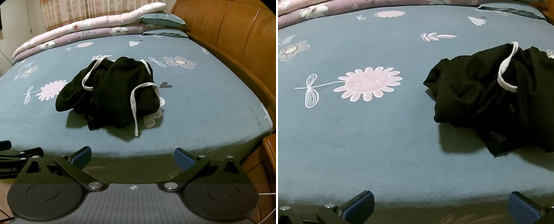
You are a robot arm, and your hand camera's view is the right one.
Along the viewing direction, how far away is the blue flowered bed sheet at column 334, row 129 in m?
0.325 metres
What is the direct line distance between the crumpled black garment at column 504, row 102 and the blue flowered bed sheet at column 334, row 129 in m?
0.267 metres
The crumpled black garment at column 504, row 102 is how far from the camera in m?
0.253 metres
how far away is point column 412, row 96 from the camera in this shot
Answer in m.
0.379 metres
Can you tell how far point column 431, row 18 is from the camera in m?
0.796 metres
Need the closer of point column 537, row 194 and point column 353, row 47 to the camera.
Point column 537, row 194
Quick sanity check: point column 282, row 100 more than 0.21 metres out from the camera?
Yep
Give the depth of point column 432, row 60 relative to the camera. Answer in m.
0.486 metres
